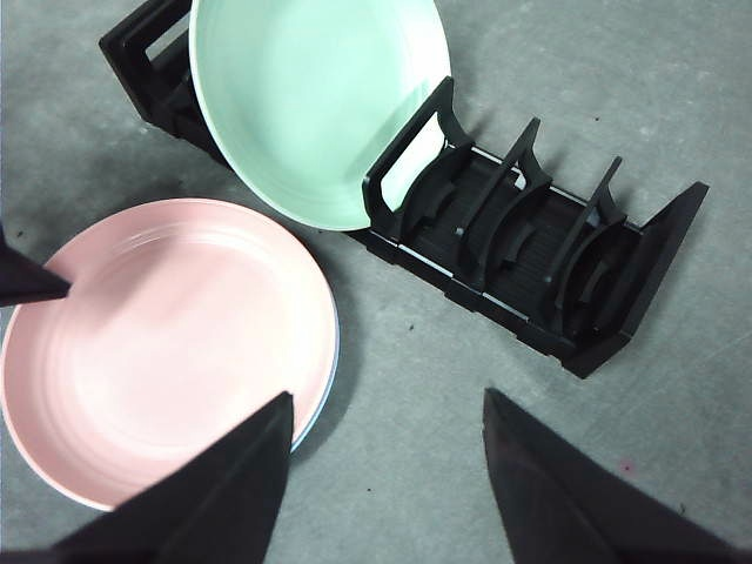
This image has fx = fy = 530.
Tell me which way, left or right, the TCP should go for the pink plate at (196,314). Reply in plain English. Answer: Relative to the gripper, the pink plate at (196,314) is on the left.
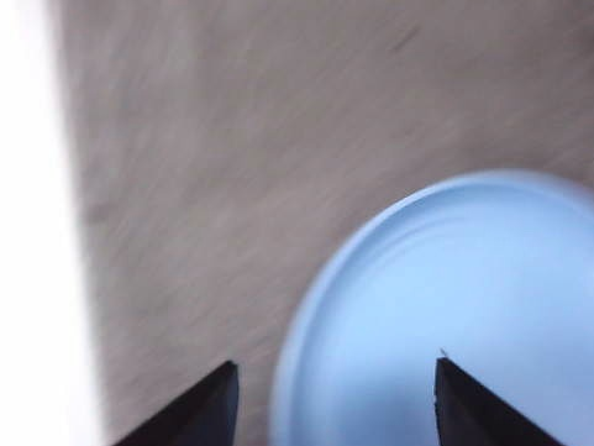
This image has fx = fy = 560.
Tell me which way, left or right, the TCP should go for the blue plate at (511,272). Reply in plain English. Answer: Relative to the gripper, the blue plate at (511,272) is on the right.
